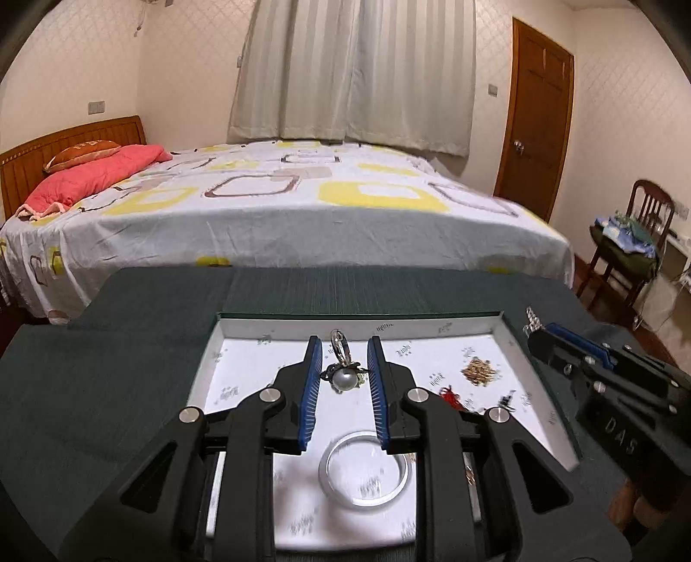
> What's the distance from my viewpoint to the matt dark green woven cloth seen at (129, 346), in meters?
Roughly 0.236 m.
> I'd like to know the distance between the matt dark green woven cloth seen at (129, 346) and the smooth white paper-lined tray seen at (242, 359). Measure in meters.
Roughly 0.157 m.
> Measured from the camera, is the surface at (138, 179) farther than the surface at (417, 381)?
Yes.
